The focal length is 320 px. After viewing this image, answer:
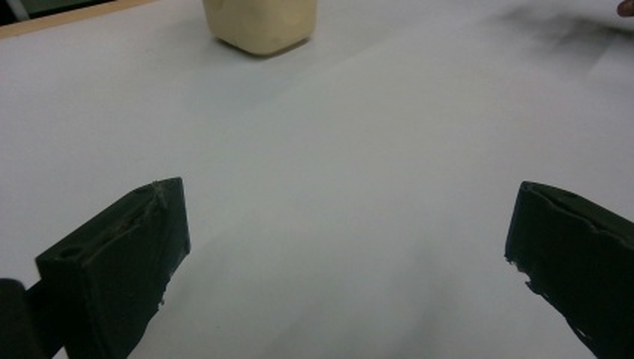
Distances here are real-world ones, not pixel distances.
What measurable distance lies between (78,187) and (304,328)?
14.3cm

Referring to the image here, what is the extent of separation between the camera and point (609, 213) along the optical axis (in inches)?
2.71

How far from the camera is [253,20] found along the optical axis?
0.26 m

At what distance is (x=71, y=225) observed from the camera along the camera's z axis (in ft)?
0.52

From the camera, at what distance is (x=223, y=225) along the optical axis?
0.532 feet

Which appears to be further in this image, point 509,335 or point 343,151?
point 343,151

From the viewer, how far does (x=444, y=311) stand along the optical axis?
0.14m

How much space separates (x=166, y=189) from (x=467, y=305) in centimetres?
12.9

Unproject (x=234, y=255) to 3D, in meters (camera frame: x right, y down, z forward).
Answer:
(-0.038, 0.036, 0.151)

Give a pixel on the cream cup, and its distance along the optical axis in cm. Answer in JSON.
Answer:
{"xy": [262, 24], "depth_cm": 26.0}

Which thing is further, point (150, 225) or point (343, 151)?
point (343, 151)

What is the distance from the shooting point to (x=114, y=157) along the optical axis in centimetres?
19.1

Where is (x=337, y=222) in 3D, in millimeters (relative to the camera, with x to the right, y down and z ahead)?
(11, 22, 167)

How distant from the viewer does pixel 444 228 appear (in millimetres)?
166

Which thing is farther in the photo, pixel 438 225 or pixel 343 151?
pixel 343 151

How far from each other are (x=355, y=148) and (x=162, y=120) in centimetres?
13.1

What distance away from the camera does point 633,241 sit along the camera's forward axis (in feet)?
0.20
